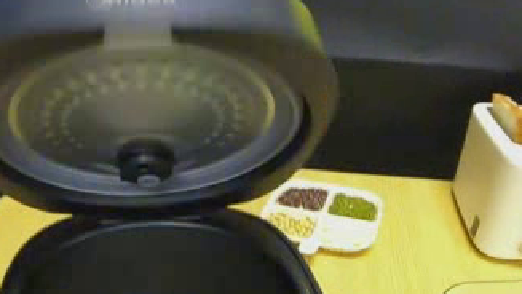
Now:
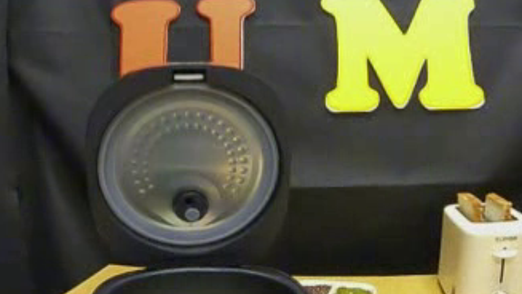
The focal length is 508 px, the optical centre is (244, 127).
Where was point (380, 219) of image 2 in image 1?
[390, 105]
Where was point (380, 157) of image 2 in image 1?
[396, 28]
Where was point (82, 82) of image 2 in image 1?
out of view
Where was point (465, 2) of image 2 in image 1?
out of view
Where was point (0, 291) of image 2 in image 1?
out of view
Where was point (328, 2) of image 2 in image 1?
out of view
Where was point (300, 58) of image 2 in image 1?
out of view
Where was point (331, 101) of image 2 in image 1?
out of view
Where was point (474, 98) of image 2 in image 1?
out of view
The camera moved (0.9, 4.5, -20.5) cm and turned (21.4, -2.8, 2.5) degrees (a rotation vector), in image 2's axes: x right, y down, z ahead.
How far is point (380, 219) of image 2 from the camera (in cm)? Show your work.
Same point in image 1: (390, 105)
Lens distortion: too large to triangulate
Depth ≈ 101.0 cm
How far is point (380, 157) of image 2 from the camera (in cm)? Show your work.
Same point in image 1: (396, 28)
Lens distortion: too large to triangulate
Depth ≈ 101.8 cm
